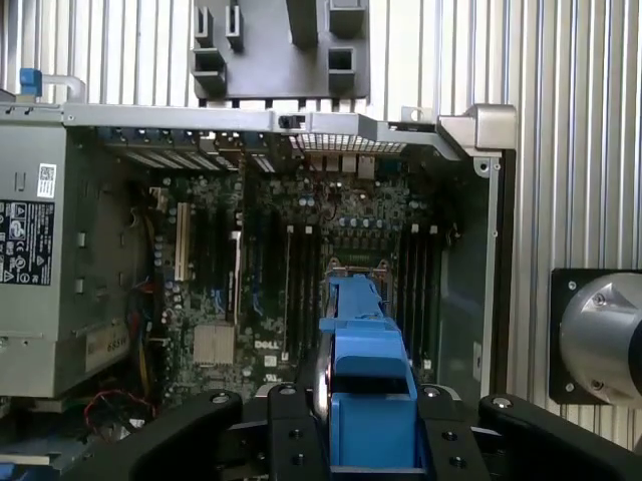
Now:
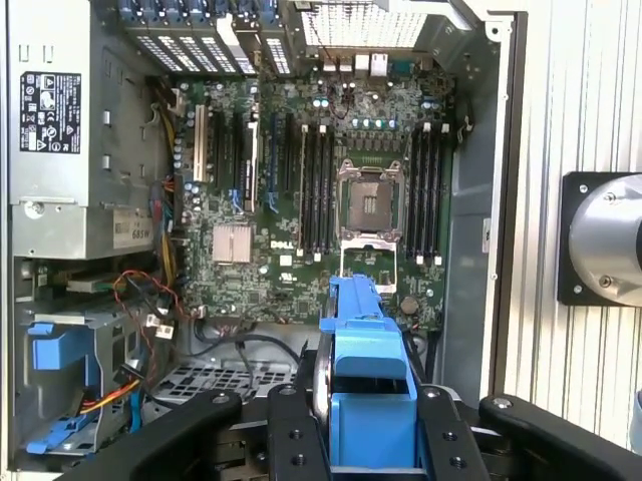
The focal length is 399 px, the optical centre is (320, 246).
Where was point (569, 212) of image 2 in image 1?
[558, 310]
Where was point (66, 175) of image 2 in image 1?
[35, 308]
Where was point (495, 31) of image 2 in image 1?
[483, 167]
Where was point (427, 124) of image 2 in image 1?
[416, 226]
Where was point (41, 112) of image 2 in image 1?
[10, 242]
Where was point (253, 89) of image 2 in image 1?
[237, 186]
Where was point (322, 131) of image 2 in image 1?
[308, 232]
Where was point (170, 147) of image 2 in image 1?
[150, 245]
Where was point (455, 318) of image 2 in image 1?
hidden
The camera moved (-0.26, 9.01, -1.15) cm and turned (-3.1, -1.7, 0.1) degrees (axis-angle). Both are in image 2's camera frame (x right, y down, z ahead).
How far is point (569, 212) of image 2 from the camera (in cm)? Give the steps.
In image 1: (558, 310)
Lens distortion: small
Corrected for the turn = (558, 310) rotated by (3.1, 1.7, -0.1) degrees = (573, 289)
Parallax in y = 289 - 212 = 77 px
Pixels from centre = 289 - 246 = 43 px
Depth = (focal length * move down - pixels from centre * move ahead) / parallax = (399 * 9.01 - 43 * (-1.15)) / 77 = (3594.99 - (-49.45)) / 77 = 3644.44 / 77 = 47.3 cm
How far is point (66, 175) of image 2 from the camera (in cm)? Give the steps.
In image 1: (35, 308)
Lens distortion: small
Corrected for the turn = (35, 308) rotated by (3.1, 1.7, -0.1) degrees = (54, 285)
Parallax in y = 285 - 175 = 110 px
Pixels from centre = 285 - 246 = 39 px
Depth = (focal length * move down - pixels from centre * move ahead) / parallax = (399 * 9.01 - 39 * (-1.15)) / 110 = (3594.99 - (-44.85)) / 110 = 3639.84 / 110 = 33.1 cm
